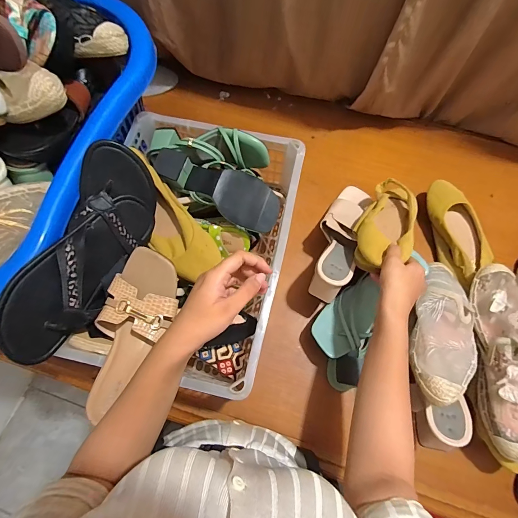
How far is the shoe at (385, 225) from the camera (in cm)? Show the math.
Opposite edges: (387, 178), (377, 272)
True size across the view ≈ 16.0 cm
Apparent size = √((387 − 377)² + (272 − 178)²) = 95 px
Focal length ≈ 310 px
Depth = focal length × true size / apparent size = 310 × 16.0 / 95 = 52.2 cm
